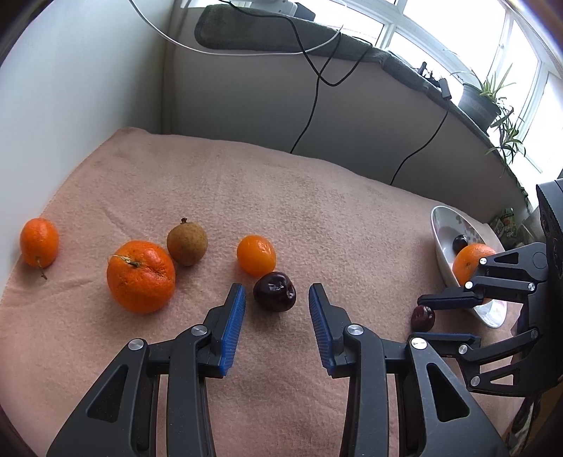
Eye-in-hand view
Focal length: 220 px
Operator: Seen by the camera, which item is not farther right, the dark cherry located at 274,291 or the large orange located at 141,273? Format: JSON
Robot: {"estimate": "the large orange"}
Operator: Which side edge of the image, right or left, would the large orange located at 141,273 reach first if pushed sideways along the shortest route out? Format: JSON
Robot: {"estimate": "left"}
